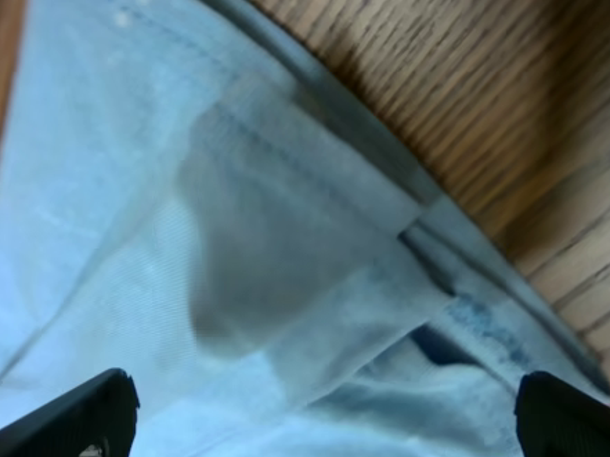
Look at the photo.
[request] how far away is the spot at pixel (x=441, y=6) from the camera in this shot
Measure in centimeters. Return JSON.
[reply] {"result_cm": 8.8}
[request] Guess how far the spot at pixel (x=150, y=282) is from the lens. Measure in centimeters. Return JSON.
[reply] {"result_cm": 14.0}
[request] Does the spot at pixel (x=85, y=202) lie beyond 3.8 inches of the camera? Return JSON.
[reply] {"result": true}
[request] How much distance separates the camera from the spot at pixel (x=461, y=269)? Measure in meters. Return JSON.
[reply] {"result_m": 0.111}
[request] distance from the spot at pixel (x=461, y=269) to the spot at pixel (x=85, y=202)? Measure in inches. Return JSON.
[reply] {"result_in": 4.3}
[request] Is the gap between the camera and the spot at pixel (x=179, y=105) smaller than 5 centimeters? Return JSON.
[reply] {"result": false}
